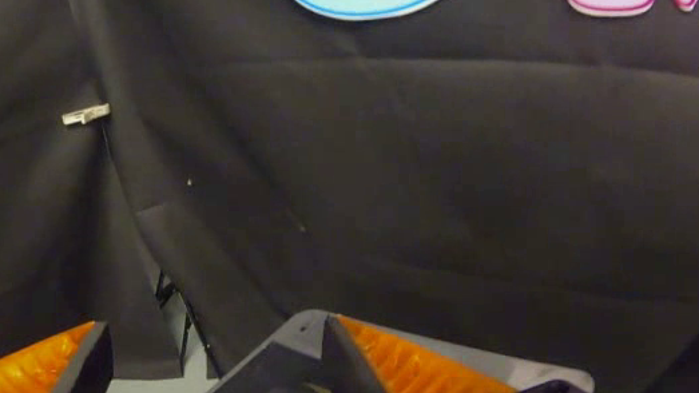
Does the point at (463, 157) appear deeper in the image than the point at (288, 269)? (yes/no) -> no
Does the point at (416, 127) appear deeper in the image than the point at (372, 290)? (yes/no) -> no
How far from the camera would you say the point at (32, 15) is? -> ~63.4 centimetres
I want to know how far the point at (258, 122) is from the point at (32, 15). -> ~54.4 centimetres
Say the depth of the point at (258, 122). -> ~71.7 centimetres
